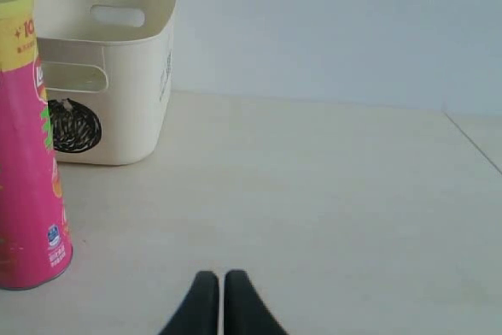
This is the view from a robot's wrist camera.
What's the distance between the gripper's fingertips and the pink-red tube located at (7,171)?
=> Approx. 205 millimeters.
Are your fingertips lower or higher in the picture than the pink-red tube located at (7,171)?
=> Lower.
